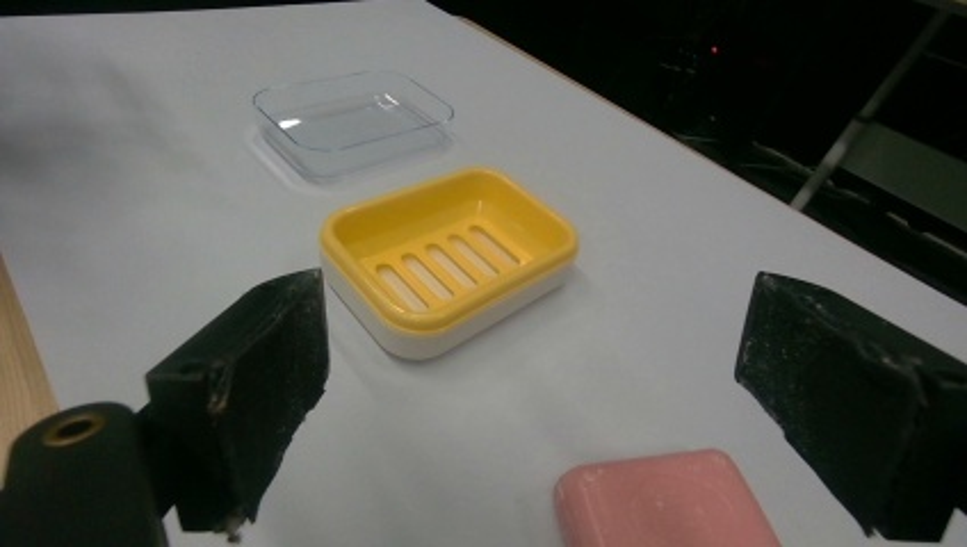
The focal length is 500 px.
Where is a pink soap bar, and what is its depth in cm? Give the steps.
Pixel: (673, 500)
Endpoints: (555, 497), (753, 497)
Span in pixels = 753 - 555 = 198 px
Real span ~ 7.8 cm
Distance from the camera = focal length * real span / span in pixels = 500 * 7.8 / 198 = 19.7 cm
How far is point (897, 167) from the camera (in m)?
1.415
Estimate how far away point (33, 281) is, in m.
0.242
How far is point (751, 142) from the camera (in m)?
1.700
